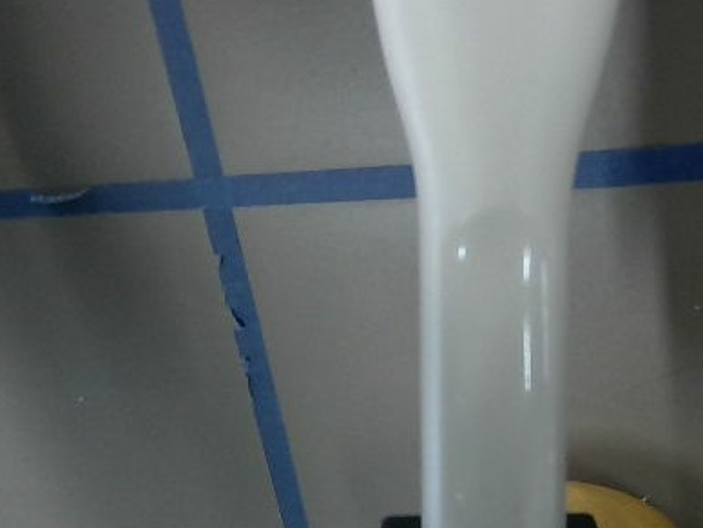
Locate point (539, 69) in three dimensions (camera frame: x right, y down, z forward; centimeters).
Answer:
(2.7, -2.8, 12.0)

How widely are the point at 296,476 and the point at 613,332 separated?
0.411 ft

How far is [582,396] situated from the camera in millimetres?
243

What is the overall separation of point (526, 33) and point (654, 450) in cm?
16.7

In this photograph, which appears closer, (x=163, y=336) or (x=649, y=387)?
(x=649, y=387)

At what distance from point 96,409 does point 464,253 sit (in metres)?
0.223

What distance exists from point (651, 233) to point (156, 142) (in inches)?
5.73

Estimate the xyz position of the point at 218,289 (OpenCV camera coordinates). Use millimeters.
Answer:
(-42, 8, 272)

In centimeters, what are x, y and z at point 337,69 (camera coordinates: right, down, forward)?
(-0.4, -5.2, 22.6)

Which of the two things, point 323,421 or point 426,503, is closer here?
point 426,503

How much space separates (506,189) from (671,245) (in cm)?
11.2

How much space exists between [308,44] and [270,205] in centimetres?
5.0

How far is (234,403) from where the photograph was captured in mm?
290

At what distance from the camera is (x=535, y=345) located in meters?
0.127

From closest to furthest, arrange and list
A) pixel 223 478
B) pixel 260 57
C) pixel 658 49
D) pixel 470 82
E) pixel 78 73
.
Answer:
pixel 470 82, pixel 658 49, pixel 260 57, pixel 78 73, pixel 223 478

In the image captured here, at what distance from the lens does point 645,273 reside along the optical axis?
8.71 inches

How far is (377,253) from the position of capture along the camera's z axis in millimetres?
246

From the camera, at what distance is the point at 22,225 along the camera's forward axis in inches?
11.30

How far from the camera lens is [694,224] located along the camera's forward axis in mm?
211

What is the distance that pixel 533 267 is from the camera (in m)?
0.125

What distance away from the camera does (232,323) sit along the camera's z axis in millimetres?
275

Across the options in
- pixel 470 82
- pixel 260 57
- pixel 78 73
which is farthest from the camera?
pixel 78 73

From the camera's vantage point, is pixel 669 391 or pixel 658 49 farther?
pixel 669 391
